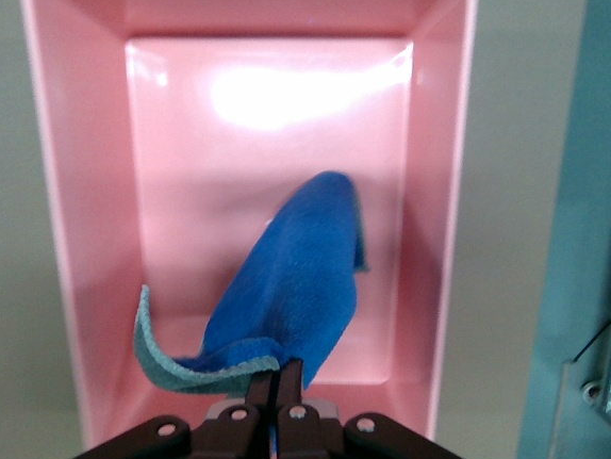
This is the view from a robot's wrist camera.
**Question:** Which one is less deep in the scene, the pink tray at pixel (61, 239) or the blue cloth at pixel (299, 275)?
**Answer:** Closer: the blue cloth

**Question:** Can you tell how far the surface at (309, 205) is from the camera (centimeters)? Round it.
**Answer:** About 27 centimeters from the camera.

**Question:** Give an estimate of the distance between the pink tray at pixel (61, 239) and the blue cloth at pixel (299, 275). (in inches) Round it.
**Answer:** Roughly 6 inches in a straight line.

